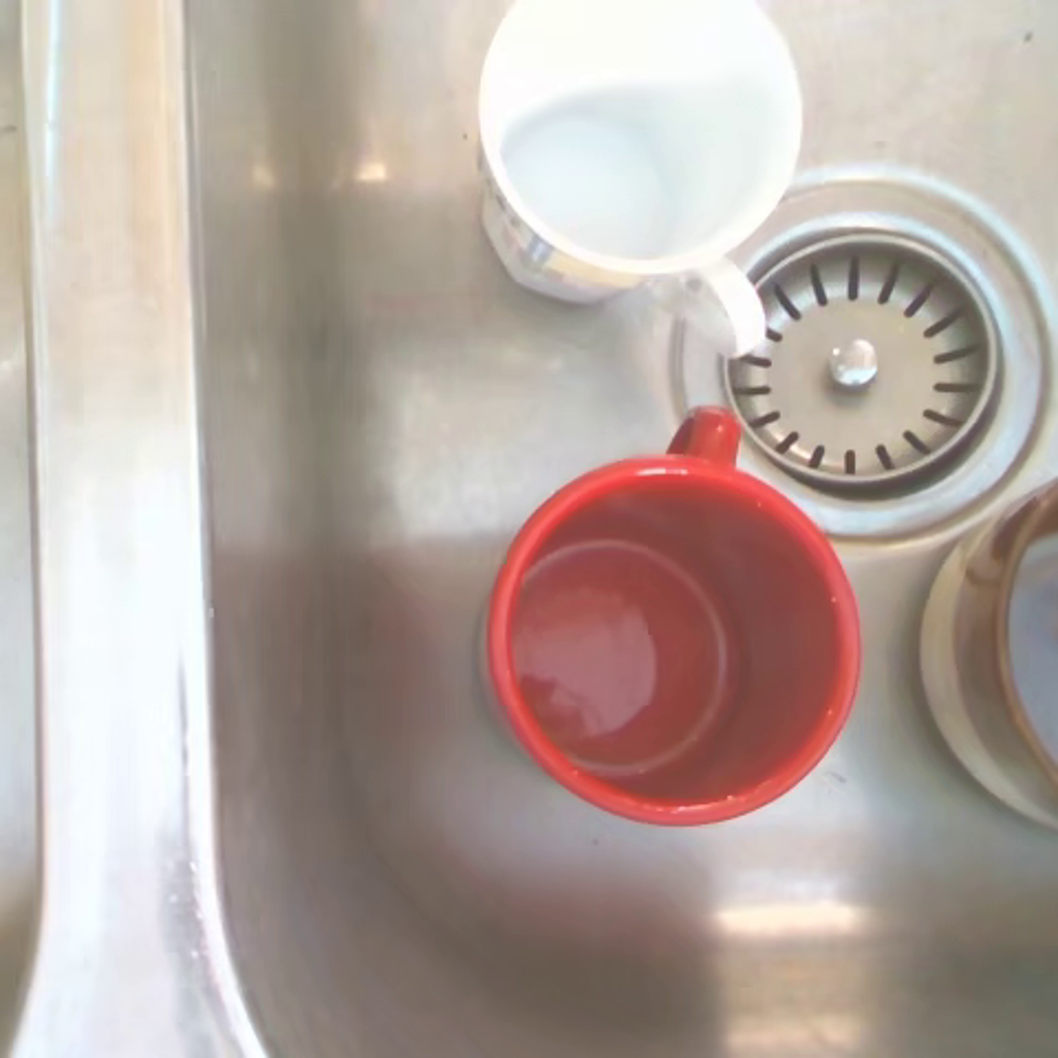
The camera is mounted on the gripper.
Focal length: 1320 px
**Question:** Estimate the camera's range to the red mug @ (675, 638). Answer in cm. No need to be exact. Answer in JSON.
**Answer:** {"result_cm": 42}

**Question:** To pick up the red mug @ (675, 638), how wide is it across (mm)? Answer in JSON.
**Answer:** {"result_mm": 93}

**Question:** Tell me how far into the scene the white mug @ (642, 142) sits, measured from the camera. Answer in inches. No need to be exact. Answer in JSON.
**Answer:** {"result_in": 16}

